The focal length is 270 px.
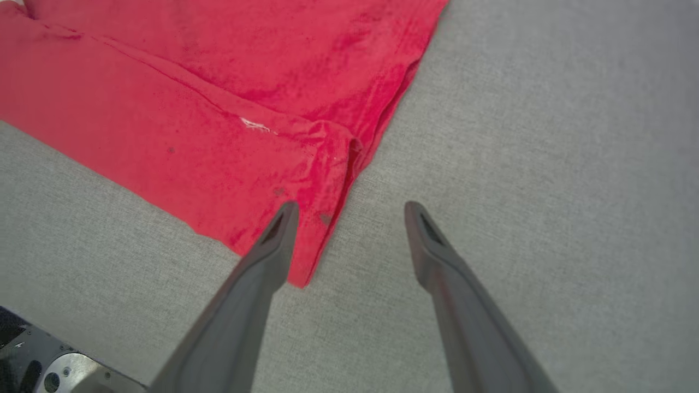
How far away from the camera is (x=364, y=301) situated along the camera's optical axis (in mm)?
173

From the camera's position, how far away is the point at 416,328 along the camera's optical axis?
0.565 feet

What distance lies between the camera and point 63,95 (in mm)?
179

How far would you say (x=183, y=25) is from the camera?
18.8 centimetres

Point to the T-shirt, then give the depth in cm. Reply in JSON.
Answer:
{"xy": [190, 109], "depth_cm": 17.7}

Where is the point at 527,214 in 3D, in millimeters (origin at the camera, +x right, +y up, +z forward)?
(124, -14, 182)

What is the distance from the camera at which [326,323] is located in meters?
0.172

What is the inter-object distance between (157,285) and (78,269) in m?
0.059

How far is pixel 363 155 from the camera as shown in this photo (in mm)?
177

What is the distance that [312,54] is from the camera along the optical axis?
7.34 inches

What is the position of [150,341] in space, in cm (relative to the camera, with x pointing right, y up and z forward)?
(-13.3, -10.0, 17.5)

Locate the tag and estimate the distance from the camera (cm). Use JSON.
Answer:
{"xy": [254, 126], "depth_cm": 17.7}

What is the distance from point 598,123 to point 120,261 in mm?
358

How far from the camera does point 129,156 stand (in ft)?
0.576

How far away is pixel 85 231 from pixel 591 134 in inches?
14.58

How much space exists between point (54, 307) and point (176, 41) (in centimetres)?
20.8
